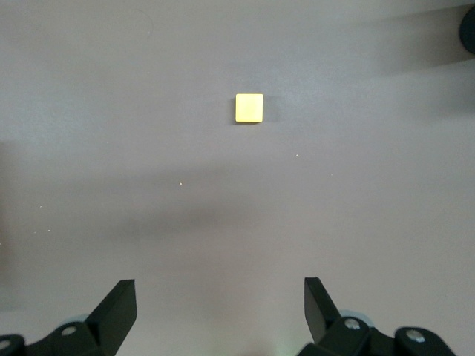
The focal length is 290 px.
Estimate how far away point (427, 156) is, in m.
0.57
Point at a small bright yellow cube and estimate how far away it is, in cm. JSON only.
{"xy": [249, 104], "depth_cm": 52.4}
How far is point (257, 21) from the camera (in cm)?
53.8
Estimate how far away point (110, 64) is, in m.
0.56
